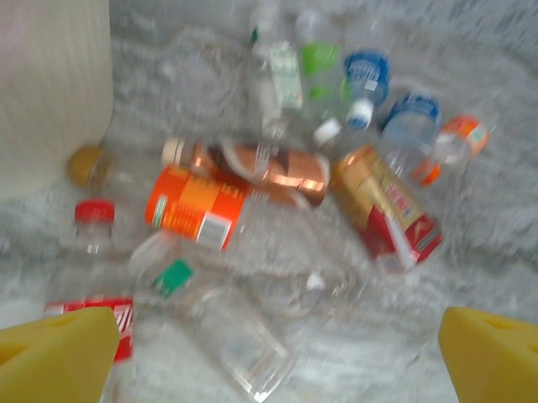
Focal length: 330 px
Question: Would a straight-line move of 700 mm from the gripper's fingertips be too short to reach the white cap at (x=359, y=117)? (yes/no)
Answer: no

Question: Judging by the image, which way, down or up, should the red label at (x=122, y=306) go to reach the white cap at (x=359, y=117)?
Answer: up

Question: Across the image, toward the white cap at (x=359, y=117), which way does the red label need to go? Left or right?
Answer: right

